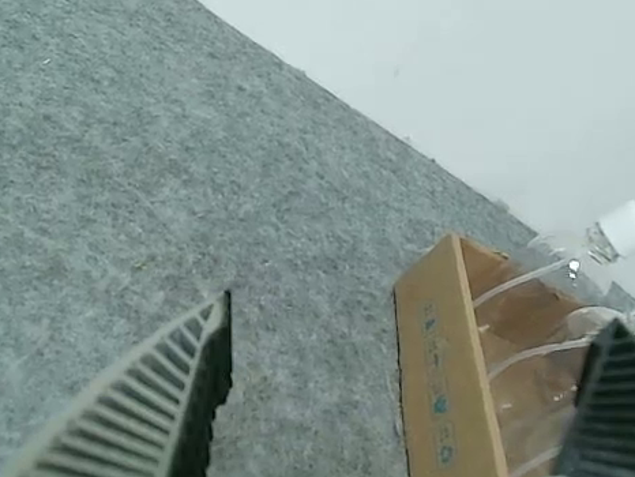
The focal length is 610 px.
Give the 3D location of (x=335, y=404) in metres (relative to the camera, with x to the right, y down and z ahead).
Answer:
(0.009, 0.081, 0.306)

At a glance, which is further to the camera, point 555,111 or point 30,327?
point 555,111

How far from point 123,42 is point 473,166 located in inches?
13.66

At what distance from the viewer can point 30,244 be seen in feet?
0.85

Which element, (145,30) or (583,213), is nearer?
(145,30)

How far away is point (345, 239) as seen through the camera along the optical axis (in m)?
0.39

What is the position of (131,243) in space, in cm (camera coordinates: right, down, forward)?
(-8.8, 0.2, 29.1)

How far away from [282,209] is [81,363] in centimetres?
16.3

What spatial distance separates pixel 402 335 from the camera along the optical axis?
1.216 feet

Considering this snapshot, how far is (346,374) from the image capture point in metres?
0.32

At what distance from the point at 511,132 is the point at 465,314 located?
28.3 cm

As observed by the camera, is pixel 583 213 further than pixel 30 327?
Yes

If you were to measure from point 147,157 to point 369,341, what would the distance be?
15.9cm

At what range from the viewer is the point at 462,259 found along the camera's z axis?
364 mm

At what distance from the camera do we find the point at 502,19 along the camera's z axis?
0.49 m

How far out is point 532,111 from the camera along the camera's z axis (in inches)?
21.34

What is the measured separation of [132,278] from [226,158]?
0.377ft

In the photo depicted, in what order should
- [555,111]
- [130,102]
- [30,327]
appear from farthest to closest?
[555,111]
[130,102]
[30,327]

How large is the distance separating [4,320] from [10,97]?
0.419 feet

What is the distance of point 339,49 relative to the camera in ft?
1.73

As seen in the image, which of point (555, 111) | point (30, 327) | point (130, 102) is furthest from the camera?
point (555, 111)

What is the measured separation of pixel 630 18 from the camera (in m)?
0.48

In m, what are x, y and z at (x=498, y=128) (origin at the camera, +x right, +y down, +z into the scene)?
(0.163, -0.099, 0.560)
